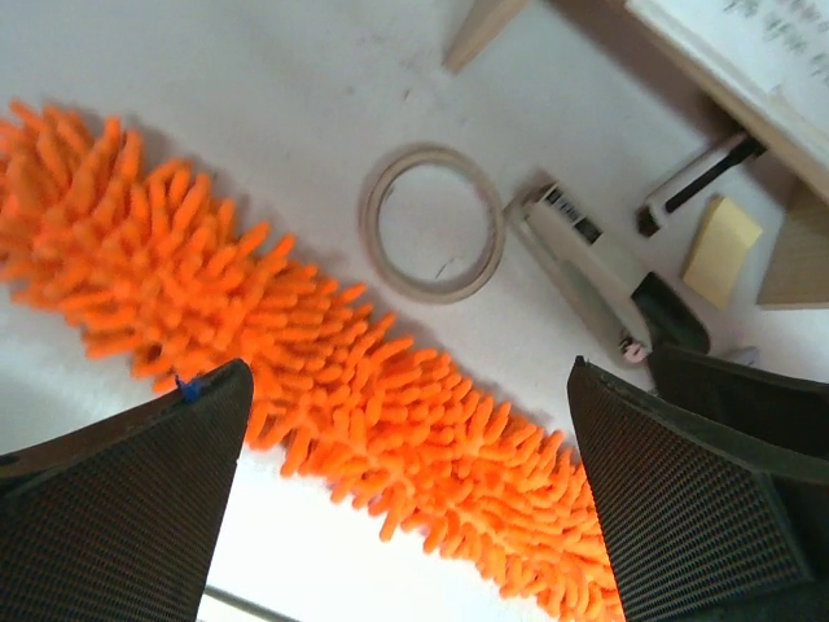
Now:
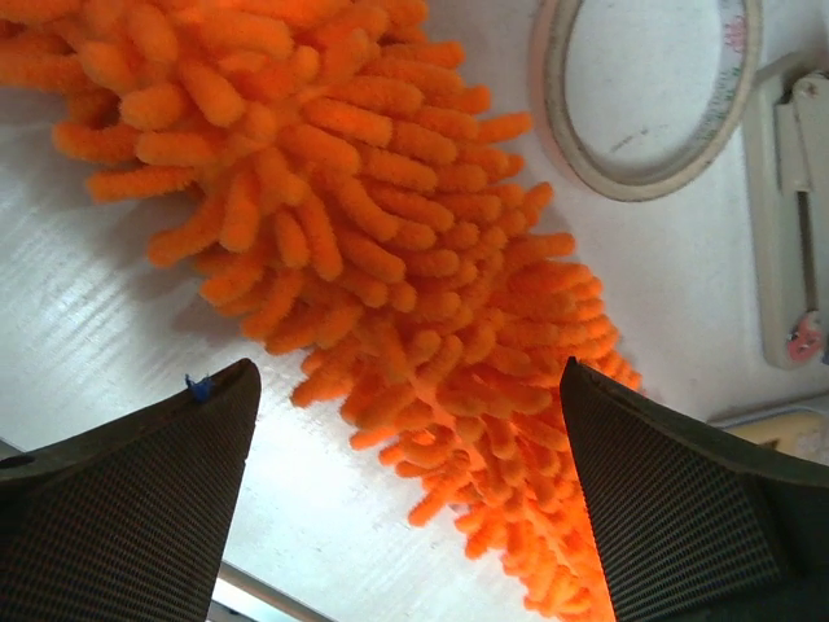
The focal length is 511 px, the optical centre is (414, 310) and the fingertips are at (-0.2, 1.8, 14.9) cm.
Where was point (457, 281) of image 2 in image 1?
[345, 380]
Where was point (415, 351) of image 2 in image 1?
[335, 424]
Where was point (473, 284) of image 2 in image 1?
[355, 378]
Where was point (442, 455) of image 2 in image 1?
[381, 485]
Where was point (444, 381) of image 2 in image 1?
[366, 437]
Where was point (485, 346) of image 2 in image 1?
[376, 410]
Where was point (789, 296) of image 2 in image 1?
[604, 324]
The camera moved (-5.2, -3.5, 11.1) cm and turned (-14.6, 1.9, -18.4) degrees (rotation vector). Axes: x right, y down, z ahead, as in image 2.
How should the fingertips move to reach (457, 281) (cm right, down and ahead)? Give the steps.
Same point in image 1: (345, 380)
Lens distortion: small
Corrected for the turn = (345, 380) rotated by (14.6, -1.9, 18.4) degrees = (330, 223)
Disparity in x = 330 − 457 = -127 px
Pixels from centre = 330 − 414 = -84 px
Depth = (focal length × move right − pixels from centre × move ahead) / disparity = (511 × (-5.2) − (-84) × 11.1) / (-127) = (-2657.2 − (-932.4)) / (-127) = -1724.8 / (-127) = 13.6 cm
Right of the camera = (x − centre x) × depth / focal length = (457 − 414) × 13.6 / 511 = 1.1 cm
Down from the camera = (y − centre y) × depth / focal length = (281 − 310) × 13.6 / 511 = -0.8 cm
Offset = (right, down, depth) − fingertips = (1.1, -0.8, 13.6) − (-0.2, 1.8, 14.9) = (1.3, -2.6, -1.3) cm
Between the fingers? no
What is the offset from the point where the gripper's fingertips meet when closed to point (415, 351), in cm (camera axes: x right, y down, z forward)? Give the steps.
Same point in image 1: (335, 424)
Lens distortion: small
Corrected for the turn = (335, 424) rotated by (14.6, -1.9, 18.4) degrees = (308, 261)
Disparity in x = 308 − 415 = -107 px
Pixels from centre = 308 − 414 = -106 px
Depth = (focal length × move right − pixels from centre × move ahead) / disparity = (511 × (-5.2) − (-106) × 11.1) / (-107) = (-2657.2 − (-1176.6)) / (-107) = -1480.6 / (-107) = 13.8 cm
Right of the camera = (x − centre x) × depth / focal length = (415 − 414) × 13.8 / 511 = 0.0 cm
Down from the camera = (y − centre y) × depth / focal length = (351 − 310) × 13.8 / 511 = 1.1 cm
Offset = (right, down, depth) − fingertips = (0.0, 1.1, 13.8) − (-0.2, 1.8, 14.9) = (0.2, -0.7, -1.1) cm
Between the fingers? maybe
